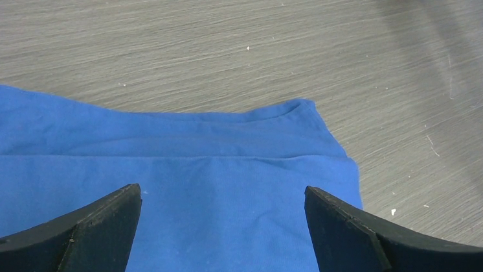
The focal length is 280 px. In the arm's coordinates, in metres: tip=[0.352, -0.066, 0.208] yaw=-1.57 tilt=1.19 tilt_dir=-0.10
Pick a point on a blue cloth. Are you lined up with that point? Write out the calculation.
Blue cloth: pixel (223, 167)
Where the gripper would land if lowered straight down: (193, 213)
Gap right in the image: about 0.026 m
Gap up in the image: about 0.043 m
Image right, in the arm's axes = (cos(yaw), sin(yaw)) = (cos(-1.57), sin(-1.57)) = (0.001, -1.000)
Image up, in the arm's axes = (-sin(yaw), cos(yaw)) = (1.000, 0.001)
Move = gap right * image right + gap up * image up = 0.026 * (0.001, -1.000) + 0.043 * (1.000, 0.001) = (0.043, -0.026) m
Target = tip + move = (0.352, -0.066) + (0.043, -0.026) = (0.395, -0.092) m
Length of the move = sqrt(0.043^2 + (-0.026)^2) = 0.050 m
Lined up (within 0.02 m)? 0.050 >= 0.02, so no
